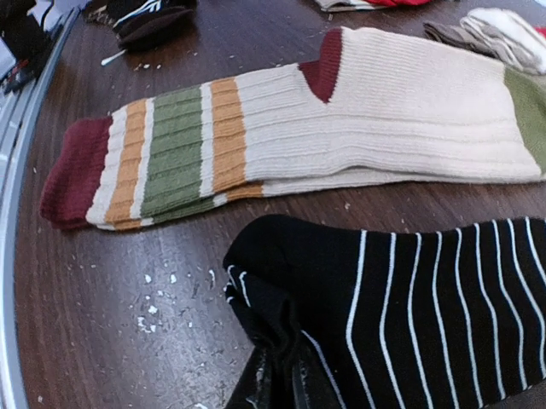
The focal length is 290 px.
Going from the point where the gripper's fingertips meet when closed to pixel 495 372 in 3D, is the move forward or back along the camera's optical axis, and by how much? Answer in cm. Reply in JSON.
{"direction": "back", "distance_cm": 1.8}

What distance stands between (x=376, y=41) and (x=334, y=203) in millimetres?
84

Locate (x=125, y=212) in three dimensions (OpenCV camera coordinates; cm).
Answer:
(-7.4, 0.5, 12.8)

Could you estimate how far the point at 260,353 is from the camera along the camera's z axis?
0.083 metres

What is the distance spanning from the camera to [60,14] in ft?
1.320

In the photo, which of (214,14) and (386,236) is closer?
(386,236)

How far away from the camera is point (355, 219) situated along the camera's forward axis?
4.82 inches

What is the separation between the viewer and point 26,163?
17.7cm

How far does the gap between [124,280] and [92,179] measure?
0.204 ft

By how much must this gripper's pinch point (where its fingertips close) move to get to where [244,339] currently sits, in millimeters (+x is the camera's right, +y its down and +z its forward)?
(-14, -2, 11)

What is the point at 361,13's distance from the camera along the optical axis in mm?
214

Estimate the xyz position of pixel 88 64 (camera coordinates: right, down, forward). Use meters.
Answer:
(-0.202, -0.148, 0.240)

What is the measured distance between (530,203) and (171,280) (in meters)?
0.183

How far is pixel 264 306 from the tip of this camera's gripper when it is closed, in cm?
2.0

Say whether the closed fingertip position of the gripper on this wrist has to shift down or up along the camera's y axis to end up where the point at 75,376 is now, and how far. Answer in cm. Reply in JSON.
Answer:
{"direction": "down", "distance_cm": 2.9}

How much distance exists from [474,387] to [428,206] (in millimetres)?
81

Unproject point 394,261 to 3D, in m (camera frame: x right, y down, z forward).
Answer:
(0.046, 0.023, 0.105)

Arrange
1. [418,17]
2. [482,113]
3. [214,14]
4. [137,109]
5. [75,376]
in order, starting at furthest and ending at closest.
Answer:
[214,14], [418,17], [137,109], [482,113], [75,376]

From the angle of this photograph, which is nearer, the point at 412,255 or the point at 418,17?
the point at 412,255

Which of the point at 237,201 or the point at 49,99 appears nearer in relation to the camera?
the point at 237,201

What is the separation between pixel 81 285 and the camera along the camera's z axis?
12.1 cm

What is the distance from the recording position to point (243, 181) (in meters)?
0.124

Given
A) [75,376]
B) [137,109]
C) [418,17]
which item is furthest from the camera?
[418,17]

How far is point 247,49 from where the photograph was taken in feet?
0.651

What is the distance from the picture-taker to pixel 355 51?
0.128 meters

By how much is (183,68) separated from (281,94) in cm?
9.6

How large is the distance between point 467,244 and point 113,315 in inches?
6.30
